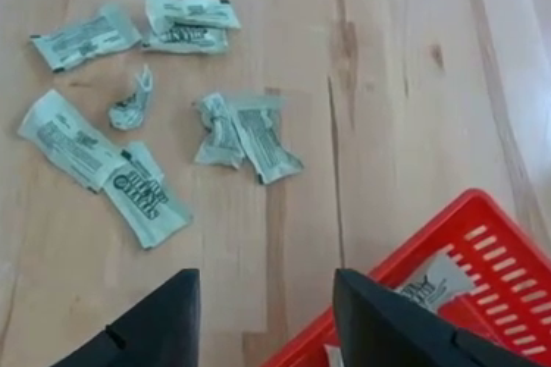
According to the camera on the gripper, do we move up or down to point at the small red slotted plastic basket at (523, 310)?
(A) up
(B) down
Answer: (B)
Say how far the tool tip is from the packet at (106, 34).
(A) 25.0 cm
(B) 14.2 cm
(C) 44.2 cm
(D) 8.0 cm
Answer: (A)
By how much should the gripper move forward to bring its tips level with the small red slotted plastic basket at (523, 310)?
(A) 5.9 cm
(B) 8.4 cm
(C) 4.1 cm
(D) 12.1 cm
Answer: (D)
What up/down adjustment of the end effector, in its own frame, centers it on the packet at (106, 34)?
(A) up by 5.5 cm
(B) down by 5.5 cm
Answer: (A)
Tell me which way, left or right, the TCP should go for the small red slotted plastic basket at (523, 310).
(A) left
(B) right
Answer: (B)
